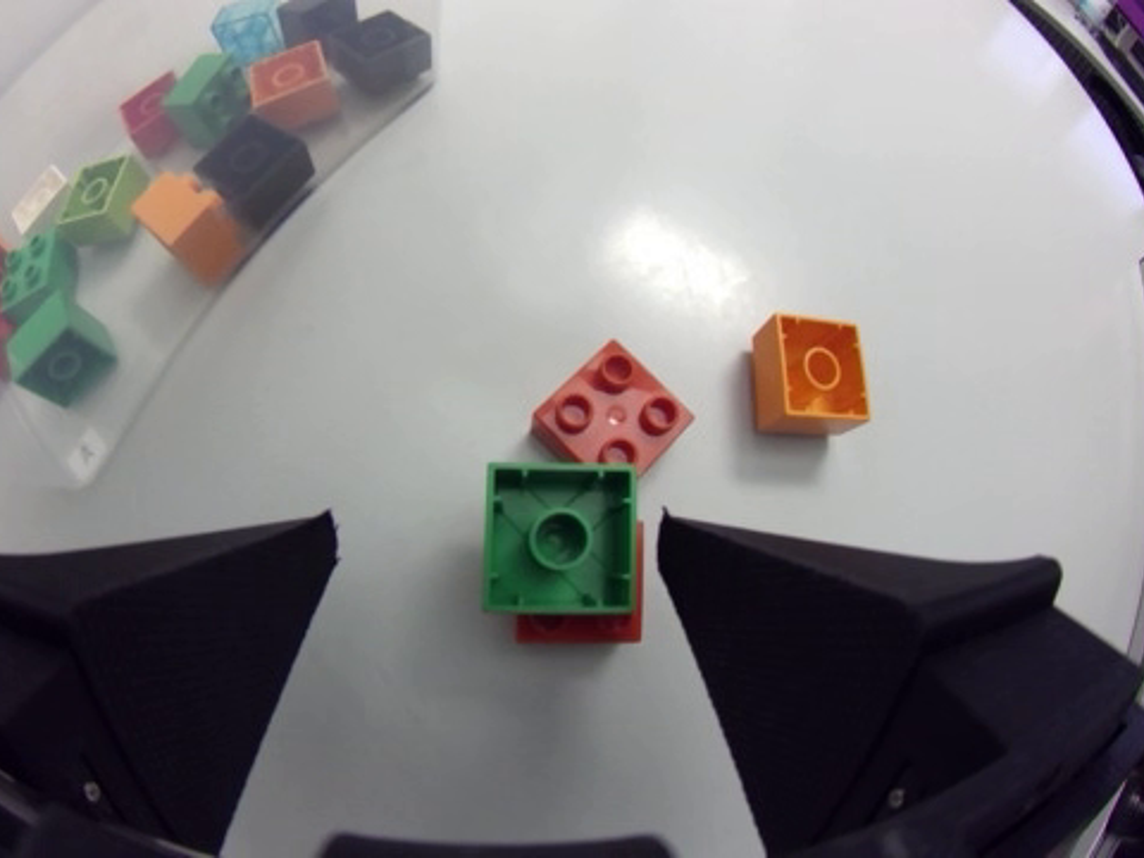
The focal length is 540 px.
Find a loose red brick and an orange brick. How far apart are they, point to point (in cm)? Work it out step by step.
Loose red brick: at (611, 408), depth ≈ 13.9 cm
Orange brick: at (811, 377), depth ≈ 13.9 cm
Difference across the image ≈ 6.3 cm
Depth difference = 13.9 − 13.9 = 0.0 cm
Total distance = √(difference across the image² + depth difference²) = √(6.3² + 0.0²) = 6.3 cm
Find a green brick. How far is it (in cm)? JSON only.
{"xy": [561, 530], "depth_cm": 11.3}
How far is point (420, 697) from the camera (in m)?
0.13
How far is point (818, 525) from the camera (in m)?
0.14
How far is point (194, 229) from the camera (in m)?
0.14
